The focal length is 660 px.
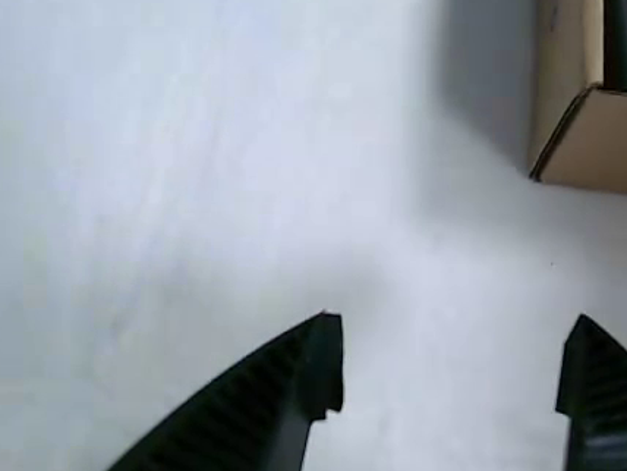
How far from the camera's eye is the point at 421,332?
0.176m

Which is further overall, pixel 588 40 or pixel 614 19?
pixel 614 19

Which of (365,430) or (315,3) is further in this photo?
(315,3)

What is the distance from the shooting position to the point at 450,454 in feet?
0.536

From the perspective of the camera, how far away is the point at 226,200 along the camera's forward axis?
0.194m

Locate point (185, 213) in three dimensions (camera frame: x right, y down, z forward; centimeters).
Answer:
(-3.6, -0.6, 19.3)

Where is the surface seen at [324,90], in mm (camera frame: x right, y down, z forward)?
(3, -45, 206)

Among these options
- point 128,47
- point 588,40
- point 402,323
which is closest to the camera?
point 588,40

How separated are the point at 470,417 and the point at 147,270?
0.313 feet

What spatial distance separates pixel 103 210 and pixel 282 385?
10.5 centimetres

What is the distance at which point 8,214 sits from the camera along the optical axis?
7.69 inches

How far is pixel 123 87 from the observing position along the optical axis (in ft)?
0.688

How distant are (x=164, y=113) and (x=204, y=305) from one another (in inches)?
2.46

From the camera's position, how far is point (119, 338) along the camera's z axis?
0.180 m

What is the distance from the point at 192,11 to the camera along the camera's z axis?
0.220m

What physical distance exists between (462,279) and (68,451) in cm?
11.0

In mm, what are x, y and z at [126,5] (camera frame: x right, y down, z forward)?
(-60, -75, 222)

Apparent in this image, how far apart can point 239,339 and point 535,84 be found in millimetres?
118

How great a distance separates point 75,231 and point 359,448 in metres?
0.099

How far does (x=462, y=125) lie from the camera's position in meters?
0.199

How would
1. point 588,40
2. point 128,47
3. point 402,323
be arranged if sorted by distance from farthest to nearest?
point 128,47 → point 402,323 → point 588,40

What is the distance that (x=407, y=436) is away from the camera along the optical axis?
0.166 metres

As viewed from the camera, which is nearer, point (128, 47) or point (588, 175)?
point (588, 175)
